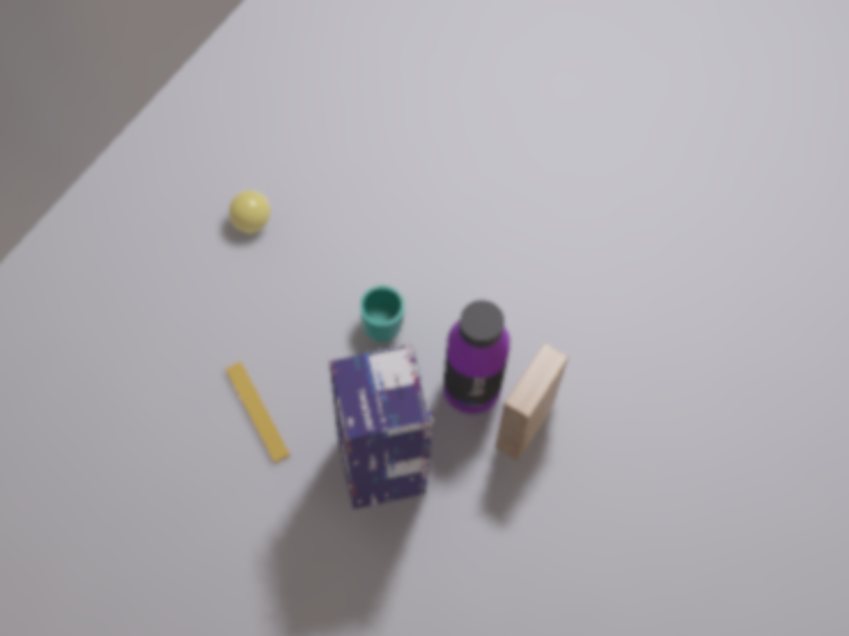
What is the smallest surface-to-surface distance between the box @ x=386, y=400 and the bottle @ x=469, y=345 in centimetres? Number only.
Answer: 3.4
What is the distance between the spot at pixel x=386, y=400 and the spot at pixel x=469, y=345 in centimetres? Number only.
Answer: 9.0
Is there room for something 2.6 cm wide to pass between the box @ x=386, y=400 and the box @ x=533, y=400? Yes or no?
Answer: yes
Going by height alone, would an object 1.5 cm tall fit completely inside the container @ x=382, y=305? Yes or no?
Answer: yes
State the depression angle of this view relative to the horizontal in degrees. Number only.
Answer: 63
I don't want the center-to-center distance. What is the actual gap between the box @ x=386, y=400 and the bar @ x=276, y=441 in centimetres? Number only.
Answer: 3.5
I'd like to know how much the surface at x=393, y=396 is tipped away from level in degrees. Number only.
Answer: 0
